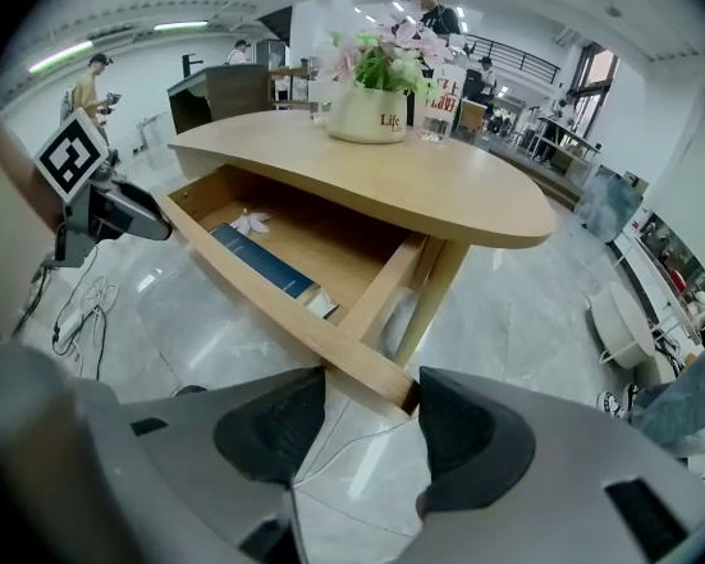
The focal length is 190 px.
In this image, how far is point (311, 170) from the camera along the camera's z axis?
0.525ft

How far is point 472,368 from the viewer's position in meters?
0.47

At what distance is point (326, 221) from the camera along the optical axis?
0.892 feet

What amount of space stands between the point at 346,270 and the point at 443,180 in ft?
0.45

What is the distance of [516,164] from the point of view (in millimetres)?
1844

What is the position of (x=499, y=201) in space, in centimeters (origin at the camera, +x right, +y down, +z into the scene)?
(15.2, -8.4, 15.7)

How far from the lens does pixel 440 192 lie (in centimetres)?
15.0

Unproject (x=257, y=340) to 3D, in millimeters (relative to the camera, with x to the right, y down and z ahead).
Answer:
(-264, 163, 504)

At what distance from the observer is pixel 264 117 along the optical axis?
1.551 feet

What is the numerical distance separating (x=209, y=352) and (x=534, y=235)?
702 mm

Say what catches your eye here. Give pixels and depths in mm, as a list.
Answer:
- book (265, 264): 147 mm

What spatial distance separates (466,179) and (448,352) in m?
0.48

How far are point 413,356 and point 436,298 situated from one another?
301 millimetres

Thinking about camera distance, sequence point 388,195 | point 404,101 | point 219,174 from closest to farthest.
point 388,195 → point 404,101 → point 219,174

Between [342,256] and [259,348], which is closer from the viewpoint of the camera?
[342,256]

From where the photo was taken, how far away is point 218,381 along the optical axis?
1.395 ft

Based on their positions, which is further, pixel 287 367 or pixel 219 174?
pixel 287 367

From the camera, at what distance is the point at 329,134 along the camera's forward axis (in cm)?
26.9
